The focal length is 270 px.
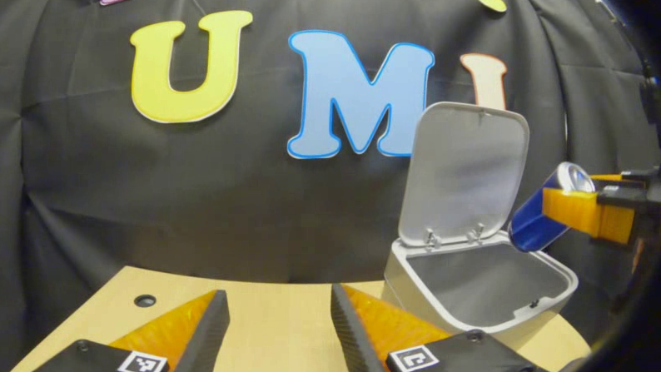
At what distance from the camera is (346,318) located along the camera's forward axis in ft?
0.37

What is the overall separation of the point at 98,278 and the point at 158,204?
17.57 inches

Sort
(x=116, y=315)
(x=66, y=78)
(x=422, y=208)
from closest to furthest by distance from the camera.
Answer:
1. (x=422, y=208)
2. (x=116, y=315)
3. (x=66, y=78)

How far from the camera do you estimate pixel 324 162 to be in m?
0.64

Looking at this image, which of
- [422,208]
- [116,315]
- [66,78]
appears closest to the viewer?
[422,208]

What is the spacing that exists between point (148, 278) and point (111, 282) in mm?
115

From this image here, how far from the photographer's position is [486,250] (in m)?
0.37

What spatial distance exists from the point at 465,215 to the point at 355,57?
500 mm

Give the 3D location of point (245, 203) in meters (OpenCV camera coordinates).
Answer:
(-0.208, 0.050, 0.627)

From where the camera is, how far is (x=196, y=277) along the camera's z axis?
64.3 cm

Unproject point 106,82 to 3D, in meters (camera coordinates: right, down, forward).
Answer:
(-0.607, -0.331, 0.493)

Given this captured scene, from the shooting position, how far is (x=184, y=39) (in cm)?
52.7

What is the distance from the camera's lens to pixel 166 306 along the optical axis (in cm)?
49.1

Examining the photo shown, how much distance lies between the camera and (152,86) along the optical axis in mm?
528

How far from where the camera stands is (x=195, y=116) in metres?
0.57

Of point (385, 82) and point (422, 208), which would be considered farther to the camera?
point (385, 82)

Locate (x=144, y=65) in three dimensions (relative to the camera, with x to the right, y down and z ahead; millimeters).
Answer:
(-477, -369, 510)

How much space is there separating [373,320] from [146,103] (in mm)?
718

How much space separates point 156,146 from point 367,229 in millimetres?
603

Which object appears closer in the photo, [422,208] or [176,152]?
[422,208]

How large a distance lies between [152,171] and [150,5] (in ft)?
1.93

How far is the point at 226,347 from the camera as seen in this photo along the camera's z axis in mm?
412

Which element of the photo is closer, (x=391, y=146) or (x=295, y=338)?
(x=295, y=338)
